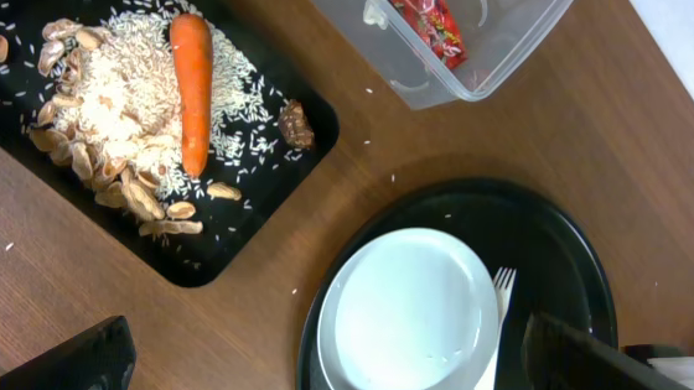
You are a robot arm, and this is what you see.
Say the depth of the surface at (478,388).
Around 16.4 inches
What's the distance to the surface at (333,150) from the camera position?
Around 14.8 inches
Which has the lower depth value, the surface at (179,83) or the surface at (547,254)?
The surface at (179,83)
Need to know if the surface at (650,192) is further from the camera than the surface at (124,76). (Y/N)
Y
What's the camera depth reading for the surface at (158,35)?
Around 12.6 inches
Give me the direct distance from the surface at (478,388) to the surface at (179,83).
Around 16.0 inches
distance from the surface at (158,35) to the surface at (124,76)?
Around 1.8 inches
